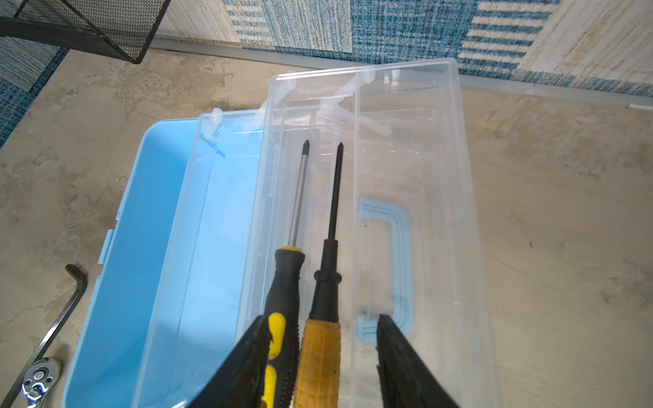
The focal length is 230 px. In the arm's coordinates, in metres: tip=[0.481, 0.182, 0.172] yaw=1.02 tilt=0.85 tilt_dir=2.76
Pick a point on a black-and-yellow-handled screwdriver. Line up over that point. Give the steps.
Black-and-yellow-handled screwdriver: pixel (287, 279)
Going straight down, the gripper lands at: (330, 324)
Error right in the image ≈ -0.024 m
Error up in the image ≈ 0.022 m
Image right, in the arm's axes = (cos(yaw), sin(yaw)) = (cos(1.02), sin(1.02)) = (0.523, 0.852)
Image up, in the arm's axes = (-sin(yaw), cos(yaw)) = (-0.852, 0.523)
Move = error right × image right + error up × image up = -0.024 × (0.523, 0.852) + 0.022 × (-0.852, 0.523) = (-0.031, -0.009) m
Target = tip + move = (0.481, 0.182) + (-0.031, -0.009) = (0.450, 0.173) m
Length of the move = √((-0.031)² + (-0.009)²) = 0.032 m
Lined up already (within 0.02 m)? 0.032 ≥ 0.02, so no
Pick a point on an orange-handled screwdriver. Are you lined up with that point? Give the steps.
Orange-handled screwdriver: pixel (323, 282)
Going straight down, the gripper lands at: (330, 324)
Error right in the image ≈ -0.004 m
Error up in the image ≈ 0.020 m
Image right, in the arm's axes = (cos(yaw), sin(yaw)) = (cos(1.02), sin(1.02)) = (0.523, 0.852)
Image up, in the arm's axes = (-sin(yaw), cos(yaw)) = (-0.852, 0.523)
Move = error right × image right + error up × image up = -0.004 × (0.523, 0.852) + 0.020 × (-0.852, 0.523) = (-0.019, 0.007) m
Target = tip + move = (0.481, 0.182) + (-0.019, 0.007) = (0.462, 0.189) m
Length of the move = √((-0.019)² + 0.007²) = 0.02025 m
Lined up (within 0.02 m)? 0.02025 ≥ 0.02, so no
